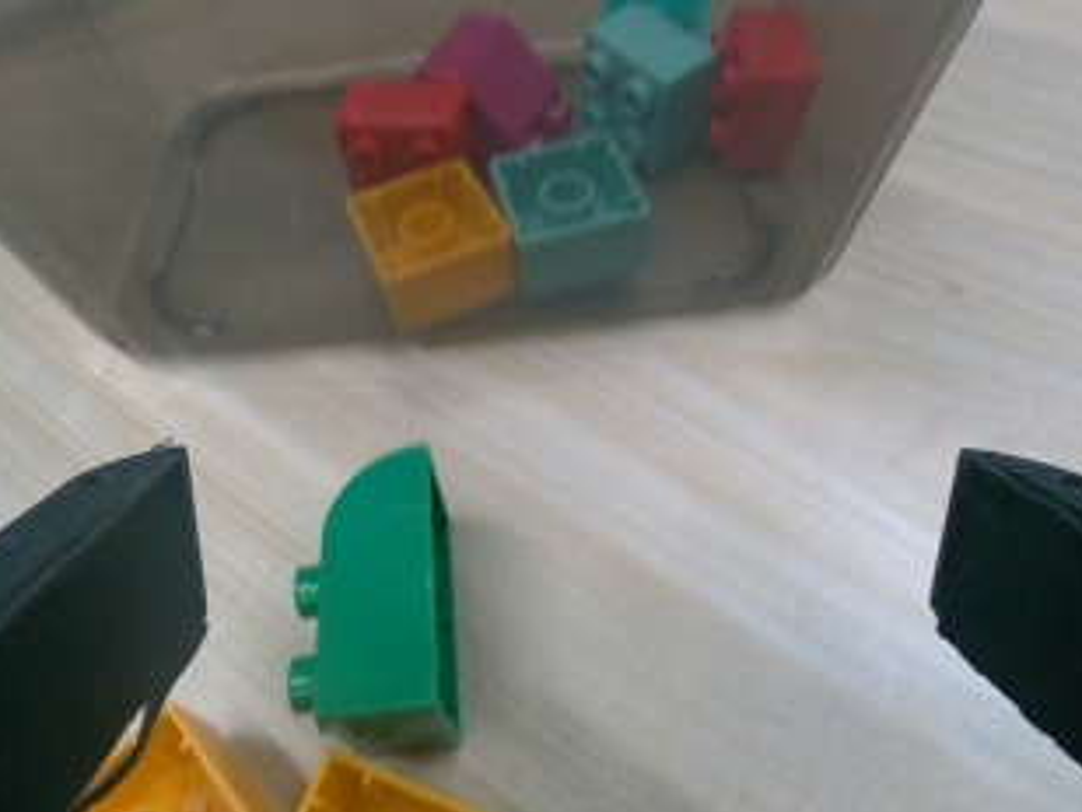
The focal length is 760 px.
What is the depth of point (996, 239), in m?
0.202
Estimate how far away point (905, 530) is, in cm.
15.8
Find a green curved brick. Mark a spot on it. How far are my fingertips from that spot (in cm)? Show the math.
Where the fingertips would meet: pixel (559, 477), depth ~ 11.2 cm
Green curved brick: pixel (386, 607), depth ~ 12.4 cm
Forward = object depth - fingertip depth = 12.4 - 11.2 = 1.2 cm
Right of the fingertips ~ -2.7 cm
Down from the fingertips ~ 2.2 cm
Distance = sqrt(forward**2 + right**2 + down**2) = sqrt(1.2**2 + (-2.7)**2 + 2.2**2) = 3.7 cm
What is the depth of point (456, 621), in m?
0.154
